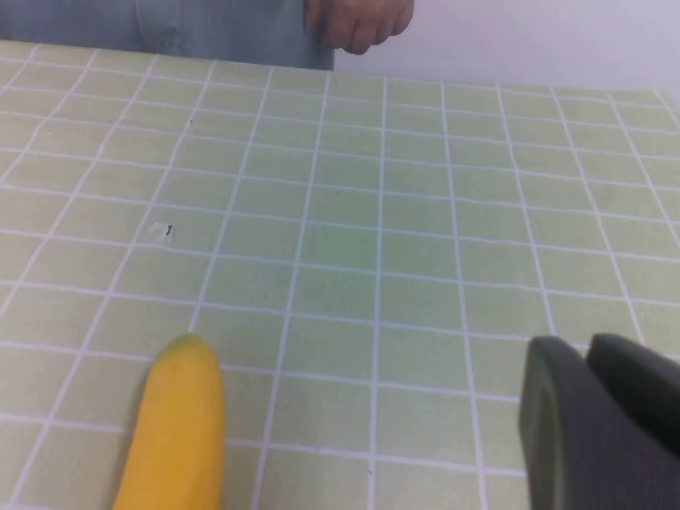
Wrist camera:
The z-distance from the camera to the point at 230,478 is 26.0 centimeters.
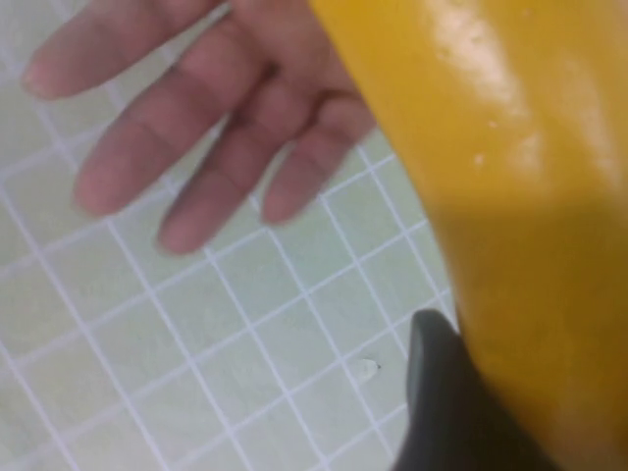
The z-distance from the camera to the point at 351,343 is 36.7 centimeters.
